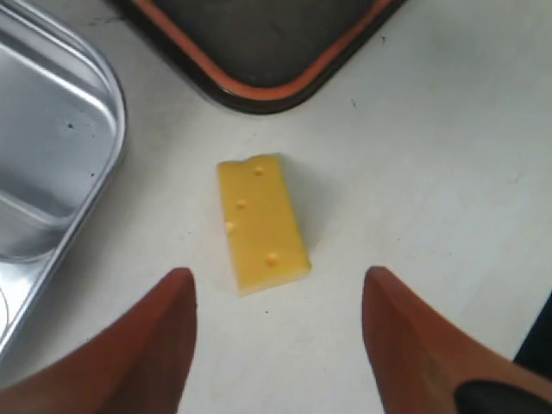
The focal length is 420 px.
How far off is the spot at pixel (257, 378) from whoever took this picture?
=> 225mm.
Where in the image do you see the wedge, and how far from the camera (in mm)?
=> (261, 222), 192mm
